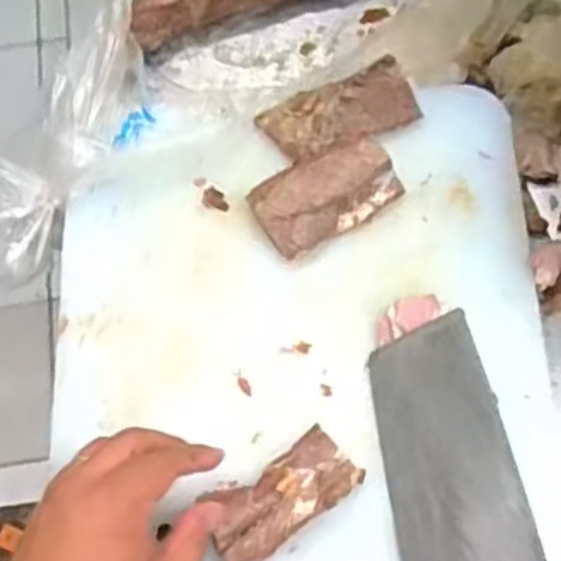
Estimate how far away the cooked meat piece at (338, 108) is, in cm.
66.5
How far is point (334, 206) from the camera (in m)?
0.621
